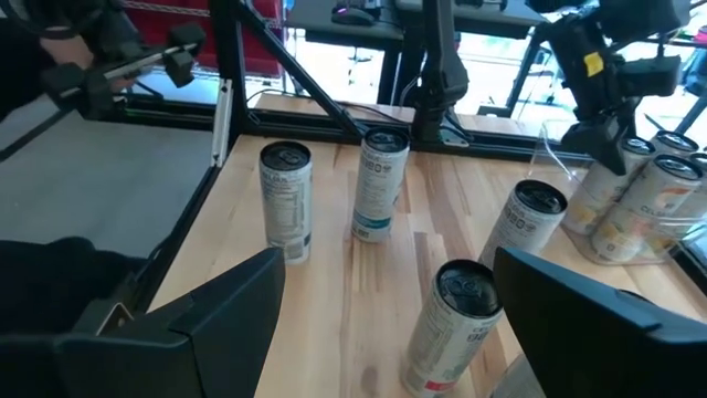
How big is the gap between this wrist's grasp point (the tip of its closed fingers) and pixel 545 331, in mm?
44

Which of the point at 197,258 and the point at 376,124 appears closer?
the point at 197,258

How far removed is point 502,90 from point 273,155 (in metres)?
2.992

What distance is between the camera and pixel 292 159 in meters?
0.378

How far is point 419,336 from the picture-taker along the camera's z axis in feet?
1.006

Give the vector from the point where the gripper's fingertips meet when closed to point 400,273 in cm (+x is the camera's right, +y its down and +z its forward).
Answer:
(4.3, 8.0, 36.5)

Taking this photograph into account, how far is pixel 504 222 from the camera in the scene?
39.1 cm

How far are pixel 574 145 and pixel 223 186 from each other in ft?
1.644

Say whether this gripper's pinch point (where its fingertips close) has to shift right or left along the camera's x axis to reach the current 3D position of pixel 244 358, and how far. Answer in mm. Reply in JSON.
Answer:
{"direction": "left", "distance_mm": 36}

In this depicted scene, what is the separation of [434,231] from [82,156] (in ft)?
6.993

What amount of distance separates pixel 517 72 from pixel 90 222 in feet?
8.713

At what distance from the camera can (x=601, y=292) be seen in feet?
0.241

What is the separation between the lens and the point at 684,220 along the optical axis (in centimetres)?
47.4

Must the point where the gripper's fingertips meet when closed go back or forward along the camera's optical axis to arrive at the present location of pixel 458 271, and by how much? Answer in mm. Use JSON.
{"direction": "forward", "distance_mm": 178}

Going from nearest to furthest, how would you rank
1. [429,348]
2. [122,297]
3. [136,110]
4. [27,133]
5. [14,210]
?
[429,348] → [122,297] → [136,110] → [14,210] → [27,133]

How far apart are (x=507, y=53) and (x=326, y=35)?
242.8cm

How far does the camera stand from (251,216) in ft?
1.723

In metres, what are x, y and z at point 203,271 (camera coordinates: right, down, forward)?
(-0.194, 0.090, 0.443)

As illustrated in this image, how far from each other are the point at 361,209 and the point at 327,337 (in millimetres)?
166

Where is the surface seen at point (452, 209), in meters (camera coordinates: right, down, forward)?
(0.151, 0.018, 0.585)

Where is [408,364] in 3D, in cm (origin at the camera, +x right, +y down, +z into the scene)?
(4.7, 16.0, 34.6)

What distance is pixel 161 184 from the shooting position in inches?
71.06

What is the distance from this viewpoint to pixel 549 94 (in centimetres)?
306.3

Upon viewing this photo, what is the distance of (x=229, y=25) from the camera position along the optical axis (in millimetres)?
559

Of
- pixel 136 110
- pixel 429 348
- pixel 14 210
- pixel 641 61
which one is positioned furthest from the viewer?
pixel 14 210

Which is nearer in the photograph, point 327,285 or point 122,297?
point 122,297

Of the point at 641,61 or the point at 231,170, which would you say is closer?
the point at 641,61
